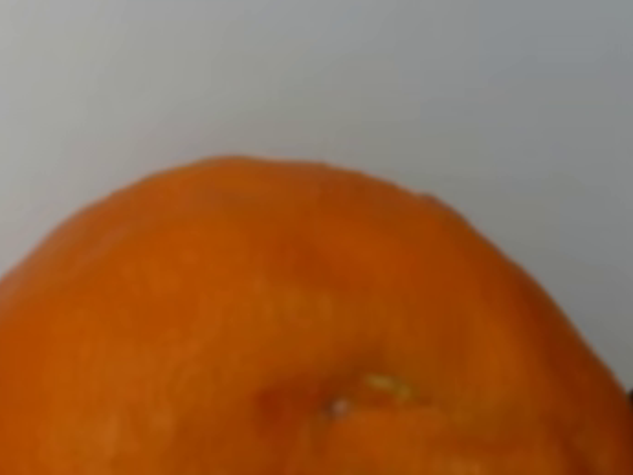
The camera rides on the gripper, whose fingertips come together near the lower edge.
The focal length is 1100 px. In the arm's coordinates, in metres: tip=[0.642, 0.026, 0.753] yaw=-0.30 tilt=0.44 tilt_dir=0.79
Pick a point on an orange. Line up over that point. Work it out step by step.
Orange: pixel (281, 387)
Spot straight below the gripper: (284, 458)
Offset right in the image: about -0.007 m
Offset up in the image: about 0.012 m
Image right, in the arm's axes = (cos(yaw), sin(yaw)) = (cos(-0.30), sin(-0.30)) = (0.955, -0.296)
Image up, in the arm's axes = (-sin(yaw), cos(yaw)) = (0.296, 0.955)
Move = offset right * image right + offset up * image up = -0.007 * (0.955, -0.296) + 0.012 * (0.296, 0.955) = (-0.003, 0.014) m
Goal = tip + move = (0.642, 0.026) + (-0.003, 0.014) = (0.639, 0.040) m
Length of the move = sqrt((-0.003)^2 + 0.014^2) = 0.014 m
Lined up already (within 0.02 m)? 0.014 < 0.02, so yes
